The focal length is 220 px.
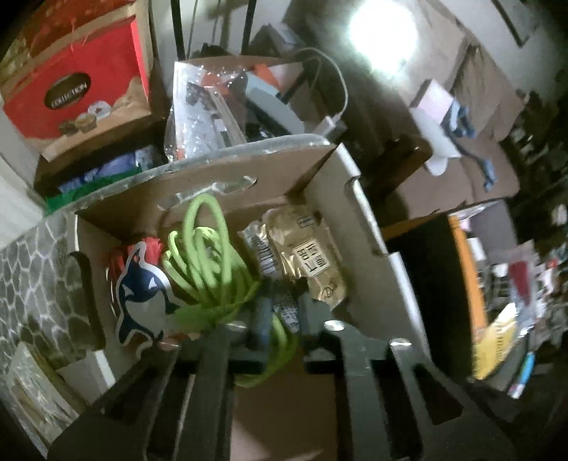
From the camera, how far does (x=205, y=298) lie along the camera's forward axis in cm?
11.1

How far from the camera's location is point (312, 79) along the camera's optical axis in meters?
0.465

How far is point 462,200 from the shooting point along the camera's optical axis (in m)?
0.564

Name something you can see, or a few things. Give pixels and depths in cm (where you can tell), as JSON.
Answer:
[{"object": "gold packet", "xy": [309, 259]}, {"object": "bird-shaped card", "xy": [142, 287], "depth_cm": 11.4}, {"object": "green cord", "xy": [209, 262]}]

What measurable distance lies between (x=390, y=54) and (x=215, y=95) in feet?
1.198

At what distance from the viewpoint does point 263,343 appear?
0.238ft

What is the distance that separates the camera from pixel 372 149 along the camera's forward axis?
339 millimetres

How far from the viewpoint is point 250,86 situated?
1.311ft

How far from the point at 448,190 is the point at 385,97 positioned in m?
0.427

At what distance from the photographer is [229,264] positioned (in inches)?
4.50

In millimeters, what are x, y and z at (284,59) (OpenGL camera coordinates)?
(6, 459, -465)

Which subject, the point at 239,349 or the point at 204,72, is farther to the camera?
the point at 204,72

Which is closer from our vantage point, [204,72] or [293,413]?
[293,413]

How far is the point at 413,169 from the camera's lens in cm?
29.5

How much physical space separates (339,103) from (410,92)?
1.227 ft

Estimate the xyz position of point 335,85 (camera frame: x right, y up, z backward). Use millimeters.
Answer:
(122, 325, -410)

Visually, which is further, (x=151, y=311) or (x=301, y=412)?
(x=301, y=412)

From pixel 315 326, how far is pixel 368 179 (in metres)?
0.341
